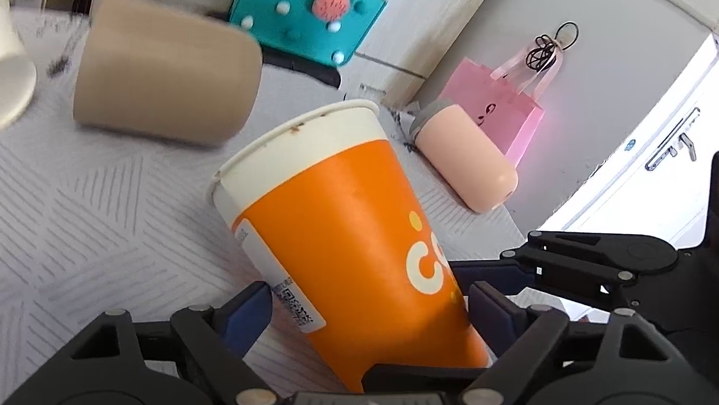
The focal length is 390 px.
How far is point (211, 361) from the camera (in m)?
0.071
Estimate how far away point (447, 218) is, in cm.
33.6
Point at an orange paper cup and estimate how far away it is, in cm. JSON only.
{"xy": [357, 240], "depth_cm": 13.1}
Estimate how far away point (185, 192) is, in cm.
19.8
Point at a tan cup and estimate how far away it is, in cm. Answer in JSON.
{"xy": [166, 79], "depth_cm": 17.3}
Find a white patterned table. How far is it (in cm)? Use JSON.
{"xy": [62, 229], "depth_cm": 13.8}
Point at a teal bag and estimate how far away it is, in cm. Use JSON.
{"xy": [311, 7], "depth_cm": 70.8}
